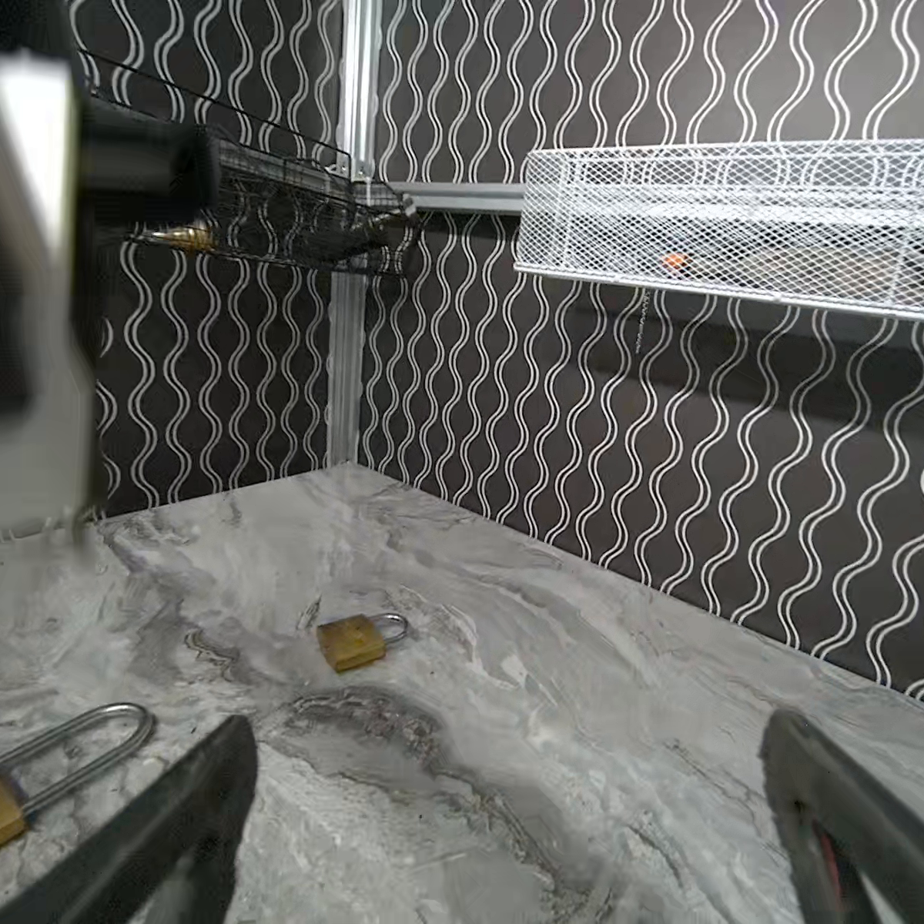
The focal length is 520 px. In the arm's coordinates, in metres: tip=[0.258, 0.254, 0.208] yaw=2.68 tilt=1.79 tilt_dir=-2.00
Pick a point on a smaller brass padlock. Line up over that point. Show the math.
Smaller brass padlock: pixel (356, 640)
Where the gripper would land: below the image
Error right in the image ≈ -0.096 m
Error up in the image ≈ 0.289 m
Image right, in the arm's axes = (cos(yaw), sin(yaw)) = (cos(2.68), sin(2.68)) = (-0.895, 0.445)
Image up, in the arm's axes = (-sin(yaw), cos(yaw)) = (-0.445, -0.895)
Move = error right × image right + error up × image up = -0.096 × (-0.895, 0.445) + 0.289 × (-0.445, -0.895) = (-0.043, -0.301) m
New position = tip + move = (0.258, 0.254) + (-0.043, -0.301) = (0.215, -0.047) m
Length of the move = √((-0.043)² + (-0.301)²) = 0.304 m
Lined up before the move (within 0.02 m)? 0.304 ≥ 0.02, so no
